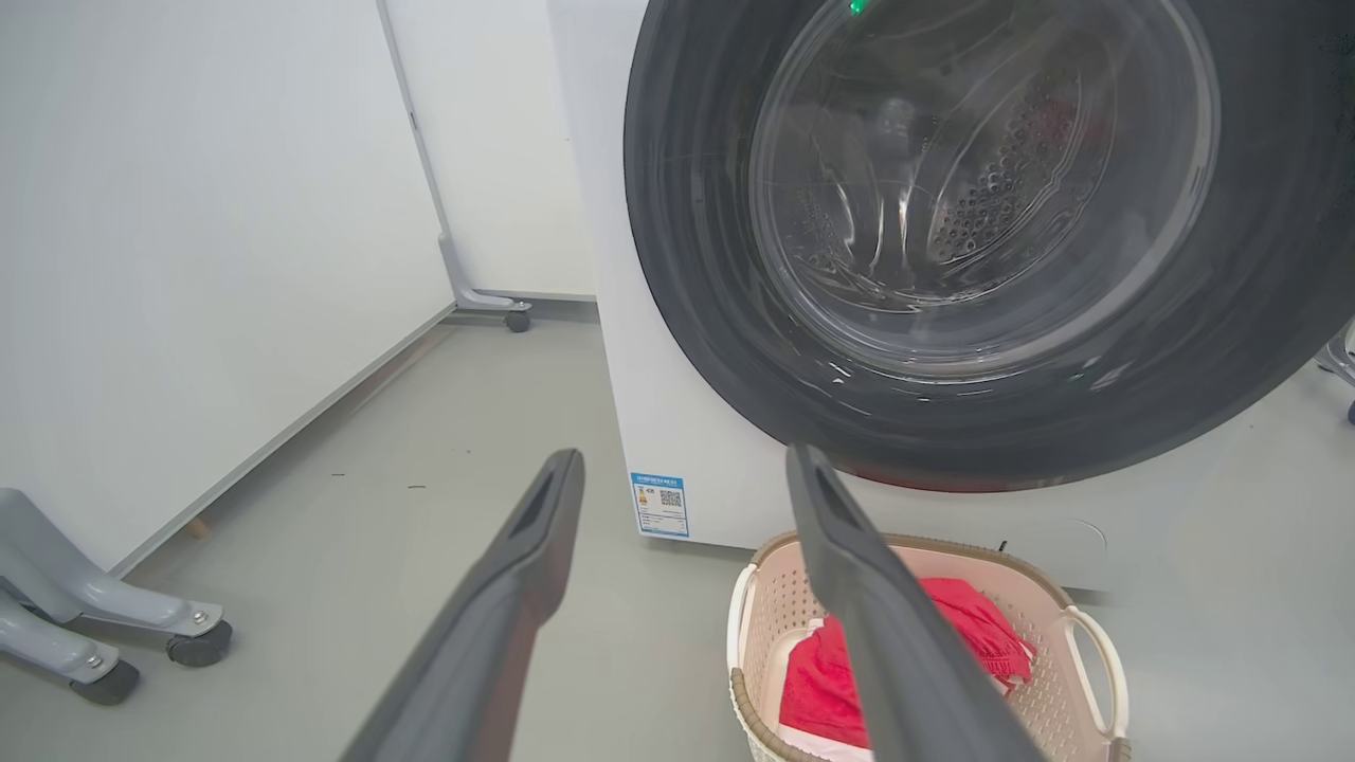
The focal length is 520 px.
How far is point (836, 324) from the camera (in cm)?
47.3
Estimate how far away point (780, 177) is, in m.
0.440
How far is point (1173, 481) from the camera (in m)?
0.471
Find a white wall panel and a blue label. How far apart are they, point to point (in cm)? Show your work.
White wall panel: at (211, 265), depth ≈ 68.0 cm
Blue label: at (660, 504), depth ≈ 66.9 cm
Difference across the image ≈ 69.3 cm
Depth difference = 68.0 − 66.9 = 1.1 cm
Straight-line distance = √(difference across the image² + depth difference²) = √(69.3² + 1.1²) = 69.3 cm
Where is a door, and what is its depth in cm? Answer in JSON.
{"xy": [699, 265], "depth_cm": 45.0}
